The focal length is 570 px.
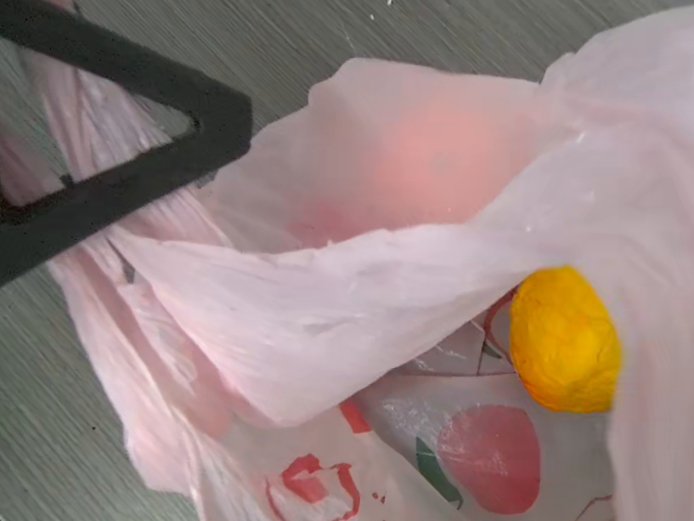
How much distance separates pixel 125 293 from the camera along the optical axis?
0.501ft

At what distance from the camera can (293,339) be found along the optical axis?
5.82 inches

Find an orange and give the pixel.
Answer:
(565, 340)

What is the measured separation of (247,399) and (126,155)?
67 mm

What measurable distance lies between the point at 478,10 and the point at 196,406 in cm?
30.4

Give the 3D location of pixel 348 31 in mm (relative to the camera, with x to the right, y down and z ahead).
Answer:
(3, -132, 362)

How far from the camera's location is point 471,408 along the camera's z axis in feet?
0.916

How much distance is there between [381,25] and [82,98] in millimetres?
250

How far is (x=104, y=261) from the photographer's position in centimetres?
15.3

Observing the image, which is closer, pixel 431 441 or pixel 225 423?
pixel 225 423

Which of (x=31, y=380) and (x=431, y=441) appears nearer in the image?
(x=431, y=441)

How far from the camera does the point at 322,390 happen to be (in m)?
0.158

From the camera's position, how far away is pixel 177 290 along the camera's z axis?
14.6 cm

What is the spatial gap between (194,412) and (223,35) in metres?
0.269

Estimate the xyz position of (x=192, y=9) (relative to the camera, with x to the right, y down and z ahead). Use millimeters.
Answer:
(-91, -142, 371)

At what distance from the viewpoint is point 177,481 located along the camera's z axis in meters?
0.157

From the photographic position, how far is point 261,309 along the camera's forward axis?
144 mm
